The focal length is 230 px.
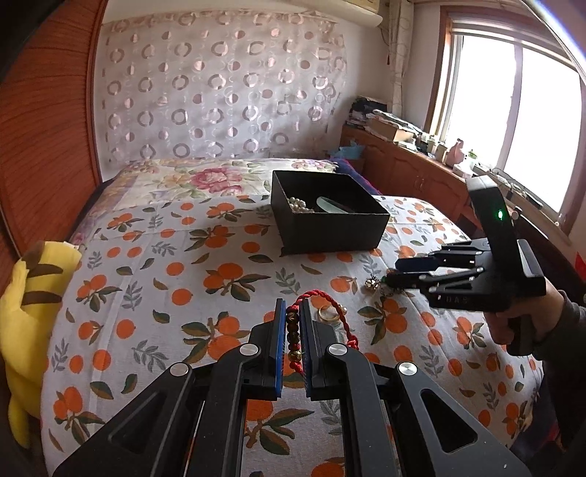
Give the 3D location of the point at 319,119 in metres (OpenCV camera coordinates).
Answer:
(0.264, -1.294, 1.967)

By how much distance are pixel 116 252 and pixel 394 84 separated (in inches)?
95.76

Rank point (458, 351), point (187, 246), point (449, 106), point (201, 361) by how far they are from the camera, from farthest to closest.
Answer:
point (449, 106) → point (187, 246) → point (458, 351) → point (201, 361)

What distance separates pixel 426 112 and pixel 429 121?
98 millimetres

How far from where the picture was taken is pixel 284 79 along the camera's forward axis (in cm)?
162.8

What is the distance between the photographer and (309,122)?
1.964 m

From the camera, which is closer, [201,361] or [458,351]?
[201,361]

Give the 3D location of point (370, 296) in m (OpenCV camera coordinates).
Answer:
(0.085, 0.050, 0.232)

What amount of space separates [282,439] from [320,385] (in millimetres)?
100

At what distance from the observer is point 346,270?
0.259 metres

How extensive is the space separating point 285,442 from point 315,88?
2.349 meters

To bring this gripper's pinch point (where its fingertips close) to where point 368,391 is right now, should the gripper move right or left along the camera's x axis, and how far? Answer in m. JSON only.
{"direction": "right", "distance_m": 0.023}

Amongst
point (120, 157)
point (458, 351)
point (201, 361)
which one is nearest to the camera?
point (201, 361)

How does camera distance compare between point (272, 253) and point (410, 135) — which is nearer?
point (272, 253)

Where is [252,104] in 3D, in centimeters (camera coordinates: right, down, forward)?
(-36.4, -131.6, 171.7)

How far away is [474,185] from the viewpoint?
0.442 feet

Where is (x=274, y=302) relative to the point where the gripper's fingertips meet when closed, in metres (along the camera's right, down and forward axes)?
(-0.017, 0.015, 0.082)

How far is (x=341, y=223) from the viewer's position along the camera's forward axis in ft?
0.829

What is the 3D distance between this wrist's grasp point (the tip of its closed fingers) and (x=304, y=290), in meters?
0.098

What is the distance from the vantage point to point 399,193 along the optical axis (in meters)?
1.597

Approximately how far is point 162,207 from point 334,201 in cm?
27.6

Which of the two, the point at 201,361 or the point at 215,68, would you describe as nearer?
the point at 201,361

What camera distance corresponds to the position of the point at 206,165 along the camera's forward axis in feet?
3.971

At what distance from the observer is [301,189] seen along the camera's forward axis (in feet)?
1.144

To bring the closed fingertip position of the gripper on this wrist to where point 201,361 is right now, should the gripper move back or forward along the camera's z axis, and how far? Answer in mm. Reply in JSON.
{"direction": "forward", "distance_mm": 23}

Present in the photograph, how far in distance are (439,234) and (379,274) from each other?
0.709ft

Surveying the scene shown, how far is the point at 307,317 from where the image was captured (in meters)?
0.104
